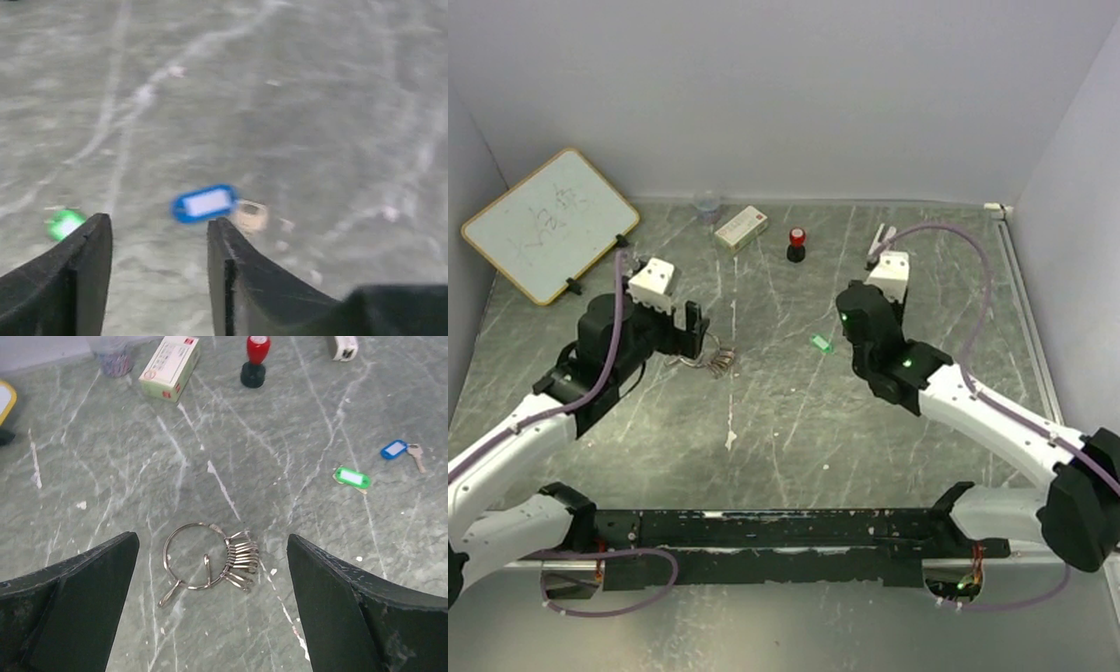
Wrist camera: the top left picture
* **depth at the blue key at (204, 202):** 33.4 cm
* **estimated depth of the surface at (43, 330):** 7.2 cm
* **distant one of the surface at (282, 311), the surface at (80, 155):** the surface at (80, 155)
